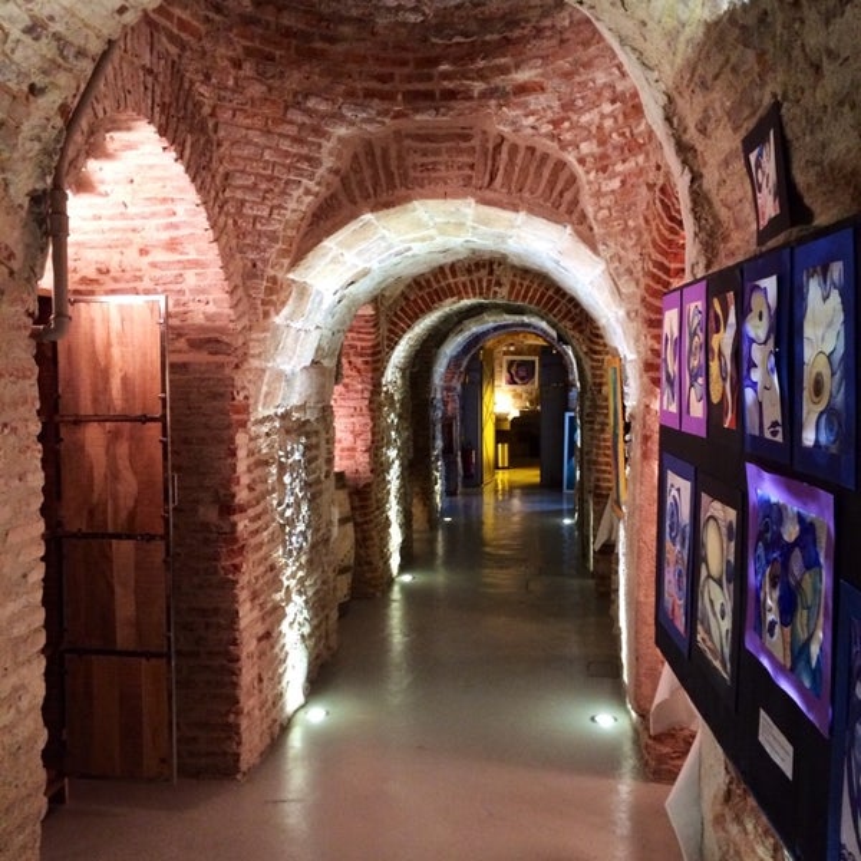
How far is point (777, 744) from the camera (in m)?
2.100
